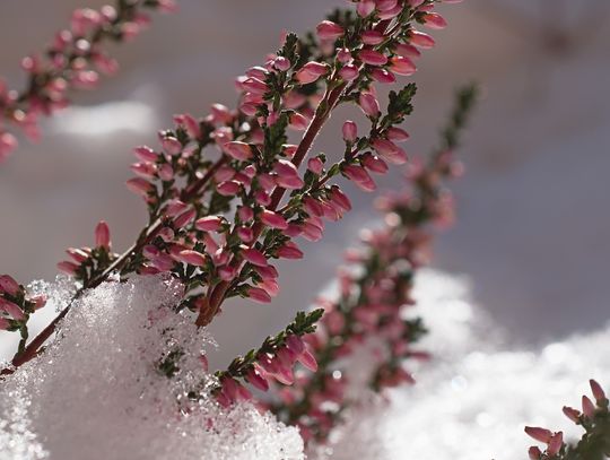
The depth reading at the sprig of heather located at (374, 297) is 20.9 centimetres.
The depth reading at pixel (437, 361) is 23.1 centimetres.
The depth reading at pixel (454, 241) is 27.3 centimetres.
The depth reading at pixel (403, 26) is 14.4 centimetres.
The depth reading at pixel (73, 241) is 25.2 centimetres.
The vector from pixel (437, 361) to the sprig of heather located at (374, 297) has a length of 2.9 centimetres.
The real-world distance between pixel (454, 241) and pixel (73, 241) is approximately 8.0 centimetres.
